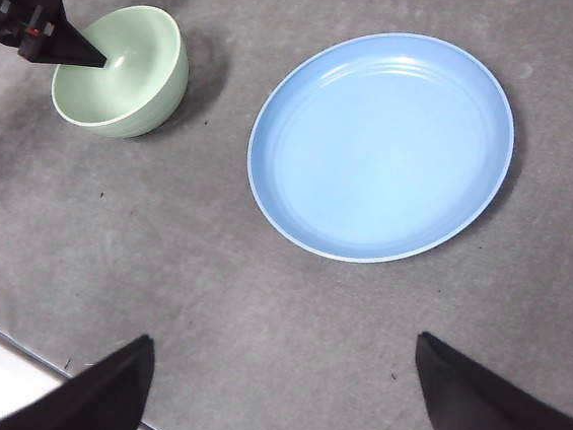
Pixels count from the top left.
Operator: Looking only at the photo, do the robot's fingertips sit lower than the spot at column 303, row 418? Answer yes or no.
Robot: No.
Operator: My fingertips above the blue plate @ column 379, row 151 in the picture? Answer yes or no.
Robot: No.
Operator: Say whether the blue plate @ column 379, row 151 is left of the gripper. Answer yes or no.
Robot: No.
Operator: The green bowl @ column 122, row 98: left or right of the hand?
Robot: Going by the photo, left.
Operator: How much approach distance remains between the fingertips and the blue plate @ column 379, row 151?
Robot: About 269 mm along the axis.
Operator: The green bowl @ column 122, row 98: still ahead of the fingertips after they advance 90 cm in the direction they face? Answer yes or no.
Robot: No.
